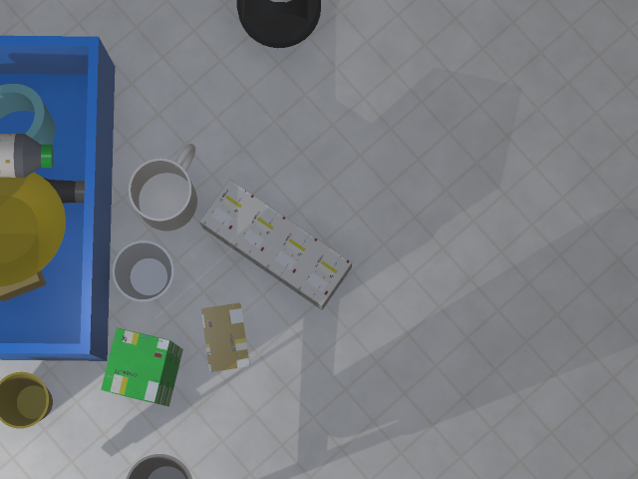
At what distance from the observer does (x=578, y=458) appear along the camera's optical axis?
227.8cm

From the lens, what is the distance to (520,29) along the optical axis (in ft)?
7.706

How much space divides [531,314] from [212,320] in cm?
42.6

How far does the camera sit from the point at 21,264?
7.246 ft

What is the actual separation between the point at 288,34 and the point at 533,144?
362 millimetres

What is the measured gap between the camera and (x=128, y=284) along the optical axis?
228.4 centimetres

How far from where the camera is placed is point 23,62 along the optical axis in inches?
89.42

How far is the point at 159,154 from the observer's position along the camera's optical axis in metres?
2.330

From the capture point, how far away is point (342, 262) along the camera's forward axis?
223.9 centimetres

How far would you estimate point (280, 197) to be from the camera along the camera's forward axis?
232.2 cm

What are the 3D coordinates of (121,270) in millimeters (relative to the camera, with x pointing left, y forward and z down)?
(260, 2263, 41)

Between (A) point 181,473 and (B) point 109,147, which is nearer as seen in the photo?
(A) point 181,473

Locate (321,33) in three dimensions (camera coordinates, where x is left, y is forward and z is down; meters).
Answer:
(-0.003, 2.349, -0.280)

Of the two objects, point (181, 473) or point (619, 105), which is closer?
point (181, 473)

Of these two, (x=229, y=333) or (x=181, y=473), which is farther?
(x=229, y=333)

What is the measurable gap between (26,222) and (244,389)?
14.25 inches

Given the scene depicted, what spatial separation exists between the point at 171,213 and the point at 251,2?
0.309 meters
